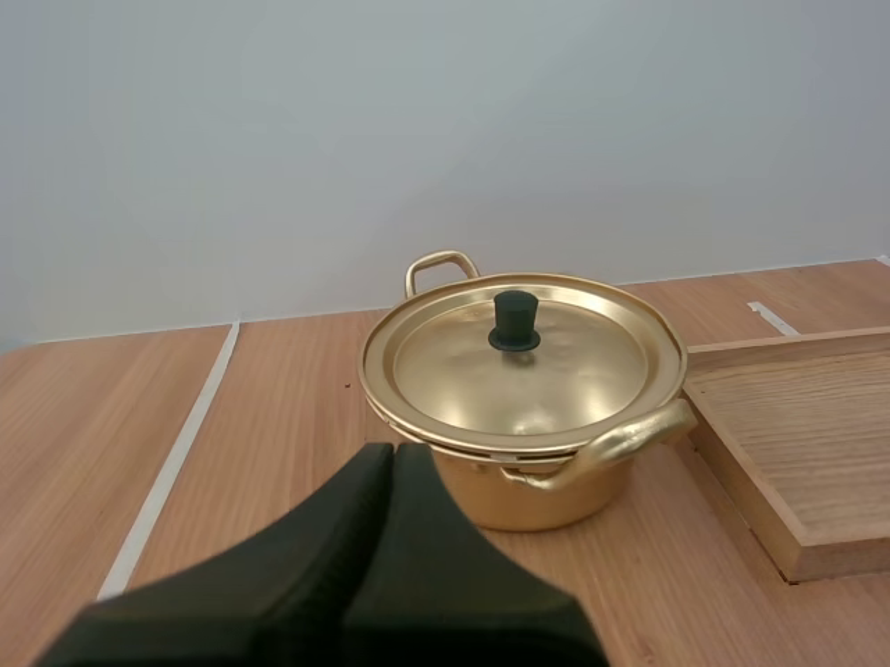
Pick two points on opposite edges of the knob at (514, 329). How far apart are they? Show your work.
Actual size ≈ 3.2 cm
Opposite edges: (514, 291), (514, 352)
Size in pixels = 352 − 291 = 61 px
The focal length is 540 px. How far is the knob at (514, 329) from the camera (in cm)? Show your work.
Distance from the camera = focal length × actual size / size in pixels = 540 × 3.2 / 61 = 28.3 cm
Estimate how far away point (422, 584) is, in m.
0.06
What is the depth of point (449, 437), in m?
0.23
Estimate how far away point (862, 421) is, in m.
0.31
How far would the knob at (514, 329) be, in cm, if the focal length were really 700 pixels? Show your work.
Distance from the camera = focal length × actual size / size in pixels = 700 × 3.2 / 61 = 36.7 cm
